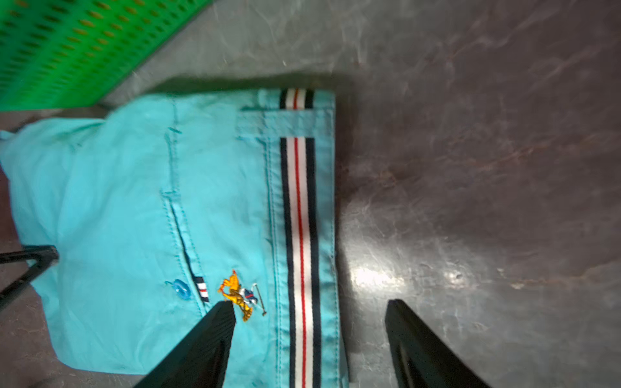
Align with the green basket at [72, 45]: left or right?
Left, no doubt.

The blue button is on the left or the right of the end effector?
That's left.

camera to the blue button distance pls
Roughly 17.0 cm.

What's the along-axis gap between the gripper tips and the green basket?
Approx. 10.0 cm.

